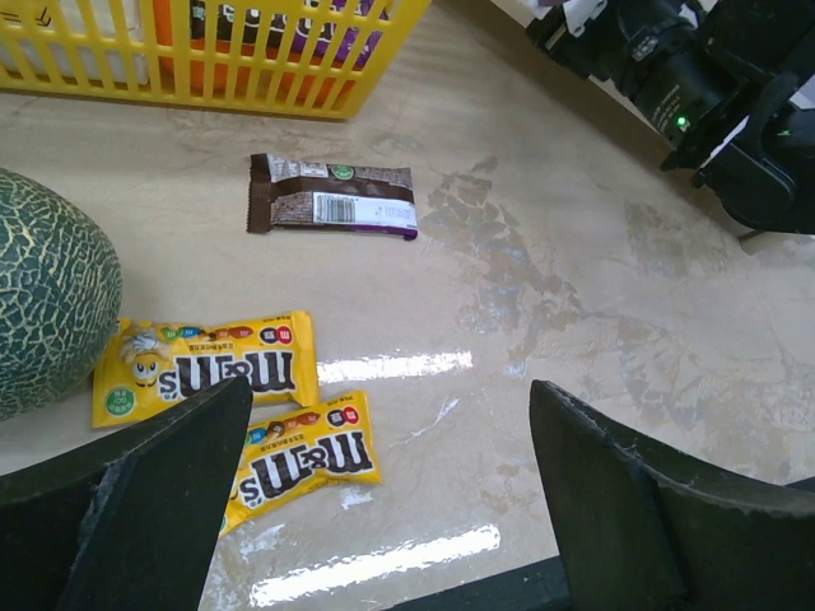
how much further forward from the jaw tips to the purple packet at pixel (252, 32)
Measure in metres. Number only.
0.240

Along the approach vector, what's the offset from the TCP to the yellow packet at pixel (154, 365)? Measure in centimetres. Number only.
8.7

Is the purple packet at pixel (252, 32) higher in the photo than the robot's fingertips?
yes

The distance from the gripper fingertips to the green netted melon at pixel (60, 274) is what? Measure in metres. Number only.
0.160

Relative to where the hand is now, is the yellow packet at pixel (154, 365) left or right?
left

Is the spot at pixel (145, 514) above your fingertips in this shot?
no

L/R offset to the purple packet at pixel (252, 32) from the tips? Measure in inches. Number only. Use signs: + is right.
-3.5

